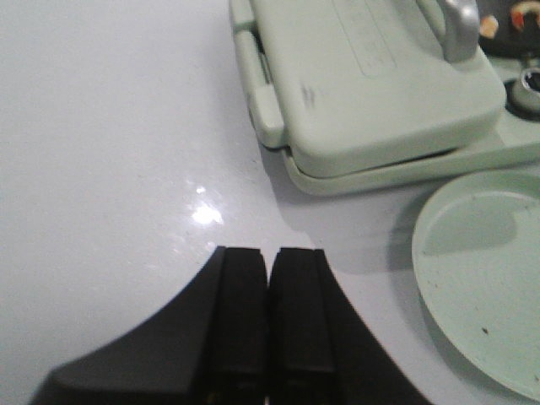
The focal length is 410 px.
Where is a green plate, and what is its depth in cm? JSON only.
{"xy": [477, 231], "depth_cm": 36.0}
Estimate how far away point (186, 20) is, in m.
0.540
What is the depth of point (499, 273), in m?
0.339
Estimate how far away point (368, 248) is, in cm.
36.0
